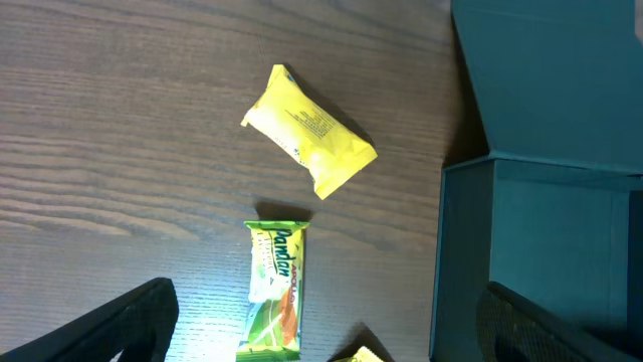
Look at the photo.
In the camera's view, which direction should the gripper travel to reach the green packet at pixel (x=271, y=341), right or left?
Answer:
left
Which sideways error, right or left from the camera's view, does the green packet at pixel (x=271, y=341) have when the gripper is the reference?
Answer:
left
